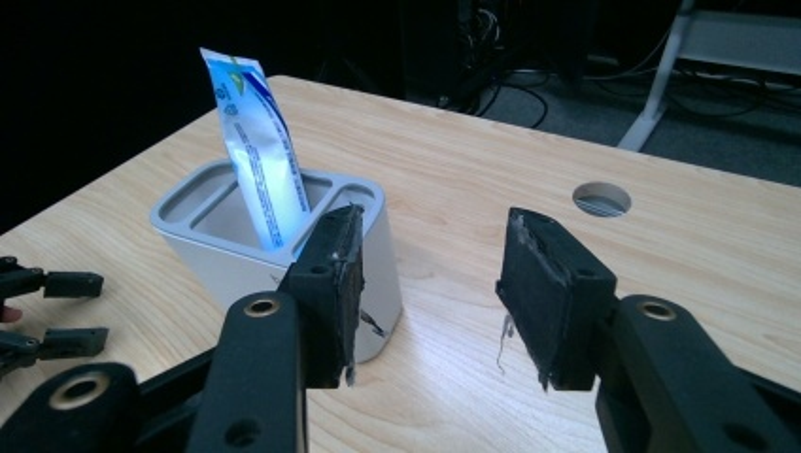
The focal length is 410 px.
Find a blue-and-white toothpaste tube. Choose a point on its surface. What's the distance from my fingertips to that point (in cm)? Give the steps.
Where the fingertips would meet: at (432, 250), depth ≈ 11.2 cm
Blue-and-white toothpaste tube: at (252, 121), depth ≈ 24.7 cm
Ahead = object depth - fingertip depth = 24.7 - 11.2 = 13.5 cm
Right of the fingertips ≈ -9.8 cm
Down from the fingertips ≈ -7.0 cm
Distance = √(ahead² + right² + down²) = √(13.5² + (-9.8)² + (-7.0)²) = 18.1 cm
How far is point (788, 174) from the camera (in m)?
1.265
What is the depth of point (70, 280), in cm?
35.2
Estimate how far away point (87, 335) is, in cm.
31.0
